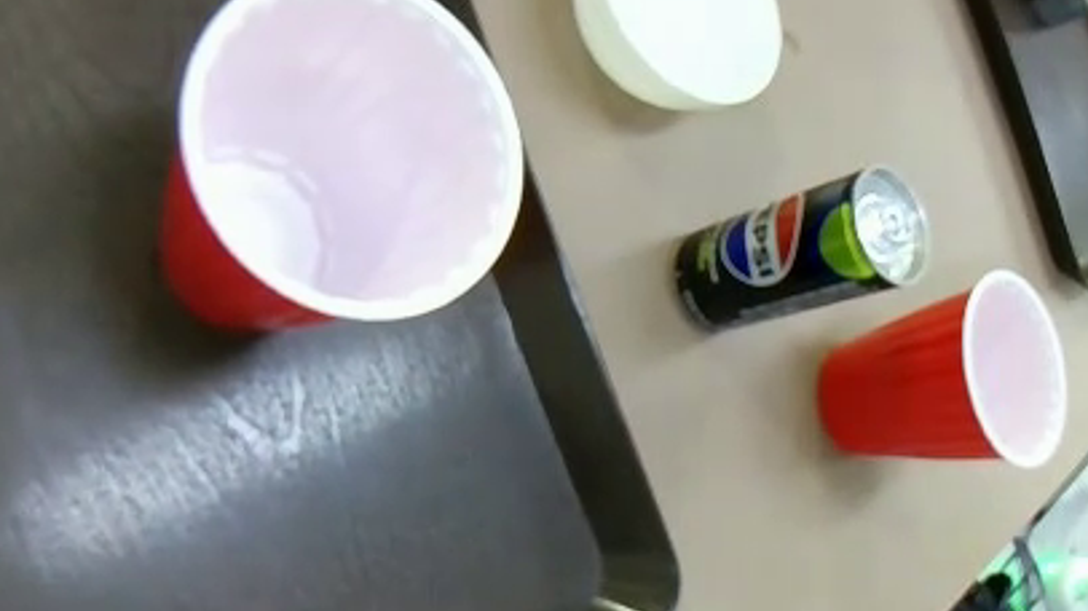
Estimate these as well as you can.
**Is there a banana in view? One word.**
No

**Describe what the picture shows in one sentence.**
A tilted view of a beige surface with a black Pepsi can, a red cup and part of a white bowl-like item, next to a dark tray holding another red cup.

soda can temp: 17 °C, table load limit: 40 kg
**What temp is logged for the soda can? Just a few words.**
17 °C

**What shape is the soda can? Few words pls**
A cylinder

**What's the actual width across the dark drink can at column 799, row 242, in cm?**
About 4.8 cm across.

